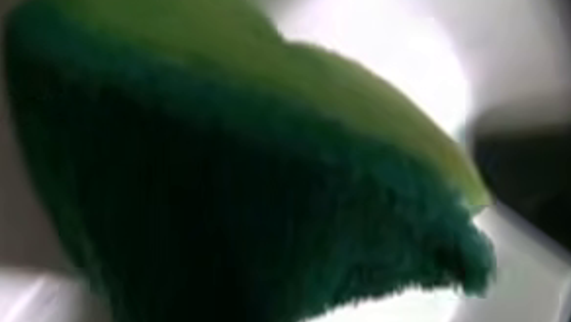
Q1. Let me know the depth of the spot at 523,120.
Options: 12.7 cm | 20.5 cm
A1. 12.7 cm

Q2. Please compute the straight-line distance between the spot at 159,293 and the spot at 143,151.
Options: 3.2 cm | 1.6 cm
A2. 1.6 cm

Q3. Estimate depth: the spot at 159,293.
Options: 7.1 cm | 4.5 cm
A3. 7.1 cm

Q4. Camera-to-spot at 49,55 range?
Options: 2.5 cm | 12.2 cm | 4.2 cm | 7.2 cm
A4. 7.2 cm

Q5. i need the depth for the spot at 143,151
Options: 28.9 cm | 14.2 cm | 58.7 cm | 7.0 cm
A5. 7.0 cm

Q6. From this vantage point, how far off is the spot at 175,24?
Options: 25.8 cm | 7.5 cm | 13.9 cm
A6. 7.5 cm

